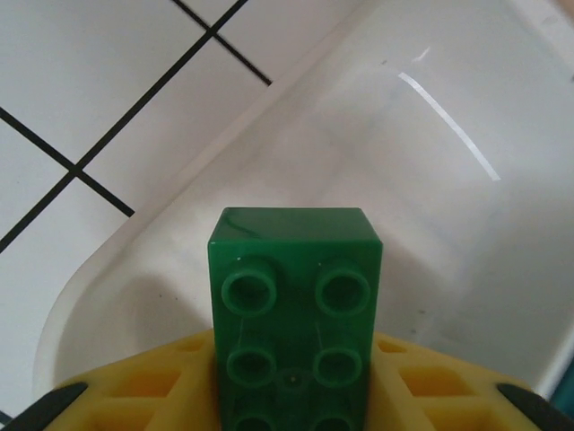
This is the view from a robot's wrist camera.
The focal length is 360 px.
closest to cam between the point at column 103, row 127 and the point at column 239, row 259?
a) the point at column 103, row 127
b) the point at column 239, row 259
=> b
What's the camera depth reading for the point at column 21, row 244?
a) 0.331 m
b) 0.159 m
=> b
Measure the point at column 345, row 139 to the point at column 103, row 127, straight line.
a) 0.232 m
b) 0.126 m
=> b
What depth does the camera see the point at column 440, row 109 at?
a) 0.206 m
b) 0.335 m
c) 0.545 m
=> a
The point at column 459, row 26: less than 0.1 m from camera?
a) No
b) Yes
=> a
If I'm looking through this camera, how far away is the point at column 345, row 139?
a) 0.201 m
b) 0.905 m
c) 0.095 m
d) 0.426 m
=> a
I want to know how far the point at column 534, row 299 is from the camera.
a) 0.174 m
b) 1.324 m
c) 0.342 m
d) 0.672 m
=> a
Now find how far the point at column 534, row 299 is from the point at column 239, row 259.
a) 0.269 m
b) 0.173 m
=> b
